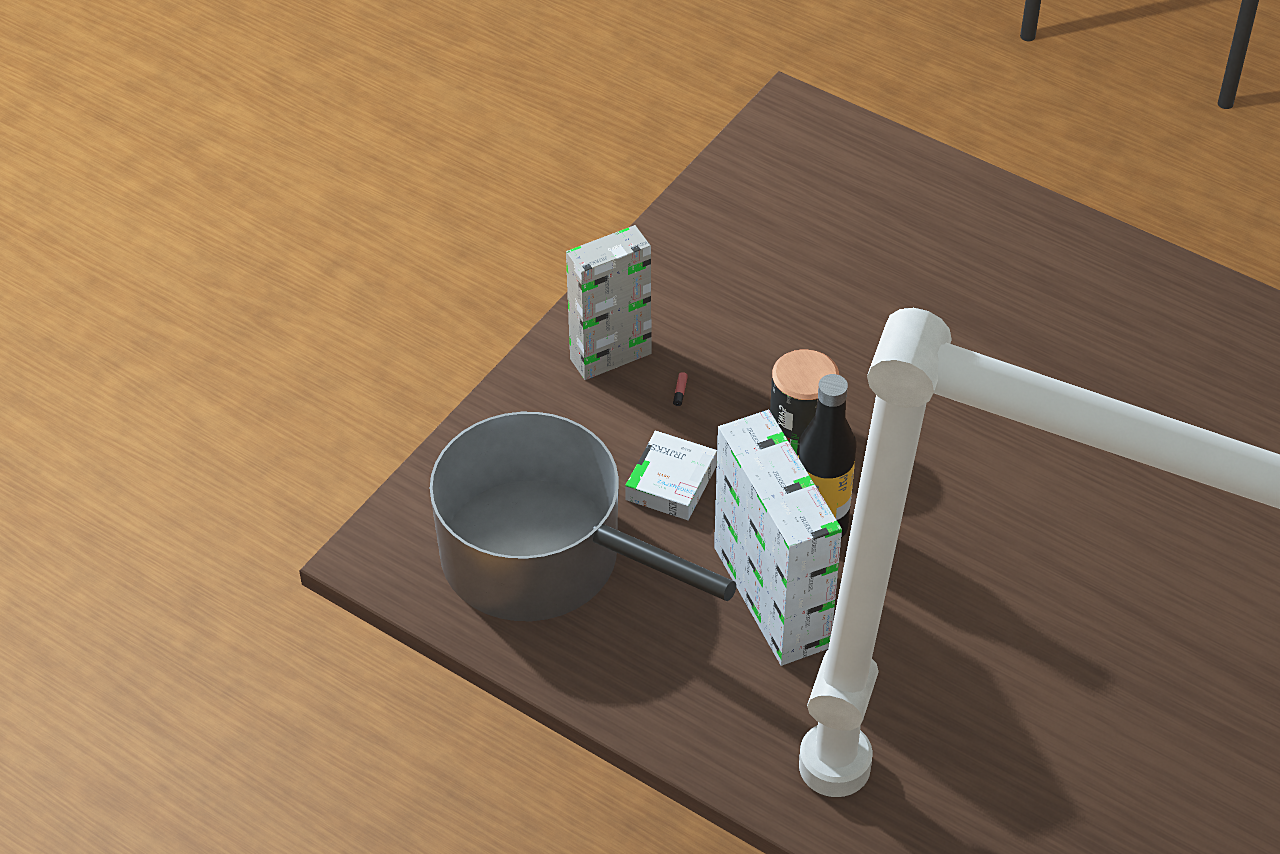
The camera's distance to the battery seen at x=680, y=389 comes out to 2.76 metres.
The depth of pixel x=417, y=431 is 3.78 metres.
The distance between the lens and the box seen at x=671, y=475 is 2.66 metres.
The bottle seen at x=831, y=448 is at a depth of 2.51 metres.
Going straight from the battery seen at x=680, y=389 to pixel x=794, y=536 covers 0.43 metres.
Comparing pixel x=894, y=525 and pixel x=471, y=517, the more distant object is pixel x=471, y=517.
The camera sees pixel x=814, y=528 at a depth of 2.38 metres.
